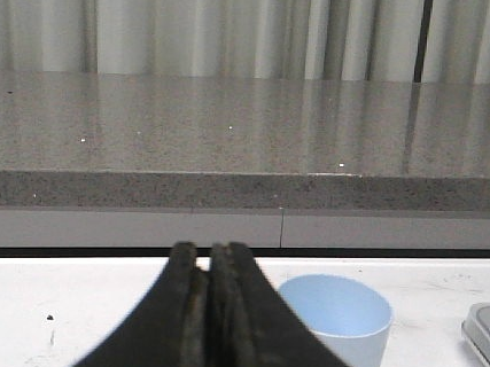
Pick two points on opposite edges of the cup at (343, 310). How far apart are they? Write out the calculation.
Actual size ≈ 7.6 cm
Edge pixels: (304, 275), (385, 348)
Apparent size = sqrt((385 - 304)^2 + (348 - 275)^2) = 109 px
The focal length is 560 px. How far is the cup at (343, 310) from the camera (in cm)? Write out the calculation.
Depth = focal length * actual size / apparent size = 560 * 7.6 / 109 = 39.0 cm
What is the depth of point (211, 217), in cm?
59.4
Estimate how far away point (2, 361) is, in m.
0.43
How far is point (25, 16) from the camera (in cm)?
112.0
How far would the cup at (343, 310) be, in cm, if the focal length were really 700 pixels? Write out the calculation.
Depth = focal length * actual size / apparent size = 700 * 7.6 / 109 = 48.8 cm
